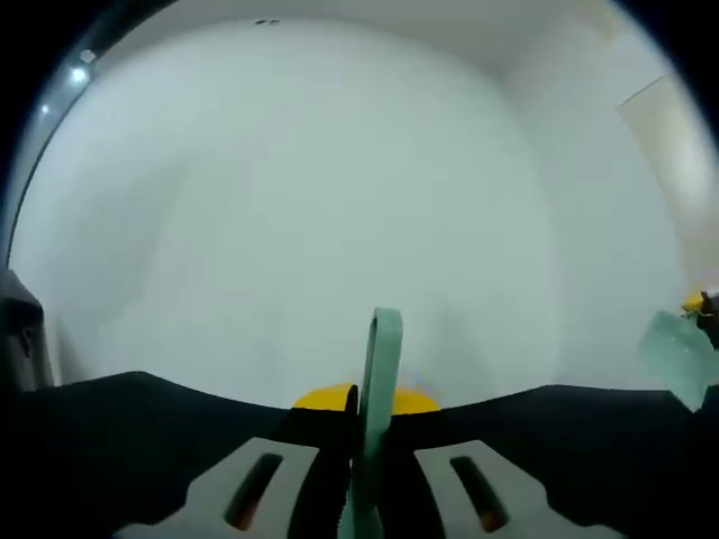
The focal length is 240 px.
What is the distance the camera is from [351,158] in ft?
1.757

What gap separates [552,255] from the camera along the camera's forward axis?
2.235ft

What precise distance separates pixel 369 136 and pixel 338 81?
285mm

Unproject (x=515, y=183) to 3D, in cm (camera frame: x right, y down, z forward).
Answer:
(53.9, -34.2, 69.1)

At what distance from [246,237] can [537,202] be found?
972 millimetres

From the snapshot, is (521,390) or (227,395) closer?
(227,395)

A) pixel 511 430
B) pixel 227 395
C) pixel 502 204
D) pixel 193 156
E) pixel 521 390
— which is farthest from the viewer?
pixel 502 204

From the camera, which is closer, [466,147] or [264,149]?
[264,149]

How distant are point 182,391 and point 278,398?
0.680ft

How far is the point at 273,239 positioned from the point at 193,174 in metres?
0.297

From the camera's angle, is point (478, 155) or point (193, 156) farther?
point (478, 155)

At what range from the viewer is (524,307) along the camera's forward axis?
0.602 meters

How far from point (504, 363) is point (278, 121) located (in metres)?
0.910

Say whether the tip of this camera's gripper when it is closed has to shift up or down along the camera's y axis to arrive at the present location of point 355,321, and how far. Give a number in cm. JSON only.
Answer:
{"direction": "down", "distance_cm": 3.8}

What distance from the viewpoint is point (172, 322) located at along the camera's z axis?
1.221 ft

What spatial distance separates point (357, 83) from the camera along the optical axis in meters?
0.598

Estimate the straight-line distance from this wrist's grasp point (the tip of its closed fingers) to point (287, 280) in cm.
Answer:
36.7

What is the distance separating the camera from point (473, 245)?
0.583 m

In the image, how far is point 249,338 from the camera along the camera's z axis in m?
0.414

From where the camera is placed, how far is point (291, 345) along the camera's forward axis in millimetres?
433

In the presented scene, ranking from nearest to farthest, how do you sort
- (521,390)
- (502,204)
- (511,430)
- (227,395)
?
(511,430) < (227,395) < (521,390) < (502,204)

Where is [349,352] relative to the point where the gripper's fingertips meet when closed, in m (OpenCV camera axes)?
(-0.031, 0.098, 0.334)

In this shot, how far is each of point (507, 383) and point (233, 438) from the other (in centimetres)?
66.9

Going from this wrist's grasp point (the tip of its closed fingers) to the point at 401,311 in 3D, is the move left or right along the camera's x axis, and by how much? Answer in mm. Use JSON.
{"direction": "right", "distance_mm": 77}

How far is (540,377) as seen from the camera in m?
0.584

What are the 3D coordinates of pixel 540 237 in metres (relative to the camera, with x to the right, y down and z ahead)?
(0.627, -0.144, 0.678)

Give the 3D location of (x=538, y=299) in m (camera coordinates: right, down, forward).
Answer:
(0.562, 0.071, 0.626)
